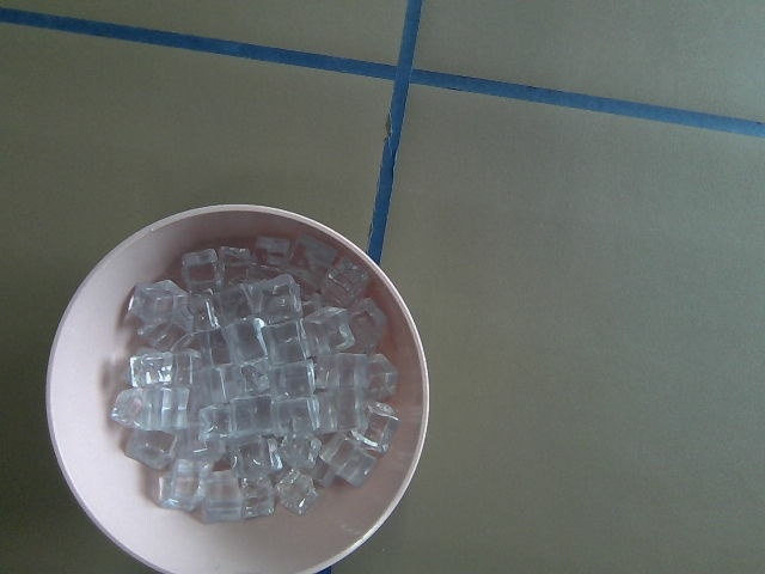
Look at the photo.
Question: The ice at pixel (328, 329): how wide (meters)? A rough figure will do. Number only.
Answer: 0.03

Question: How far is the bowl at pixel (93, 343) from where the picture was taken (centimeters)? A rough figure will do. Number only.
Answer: 32

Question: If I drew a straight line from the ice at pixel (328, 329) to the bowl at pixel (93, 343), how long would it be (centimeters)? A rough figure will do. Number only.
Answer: 13

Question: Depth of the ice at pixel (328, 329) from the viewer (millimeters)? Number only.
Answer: 330

